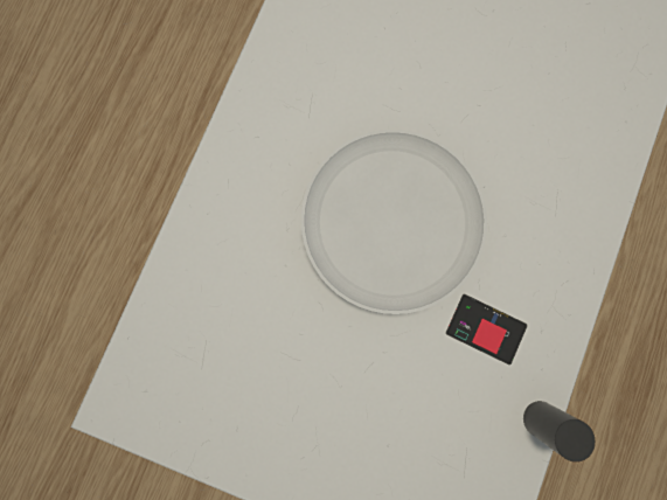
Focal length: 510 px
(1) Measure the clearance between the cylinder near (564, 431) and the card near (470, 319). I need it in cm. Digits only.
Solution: 5.0
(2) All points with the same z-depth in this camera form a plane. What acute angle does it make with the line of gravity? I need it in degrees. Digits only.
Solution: 85
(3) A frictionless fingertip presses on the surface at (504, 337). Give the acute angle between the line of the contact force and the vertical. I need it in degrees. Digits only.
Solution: 0
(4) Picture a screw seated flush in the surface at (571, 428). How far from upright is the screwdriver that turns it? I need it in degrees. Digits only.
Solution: 0
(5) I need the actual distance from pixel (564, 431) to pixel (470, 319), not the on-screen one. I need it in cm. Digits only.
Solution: 15.4
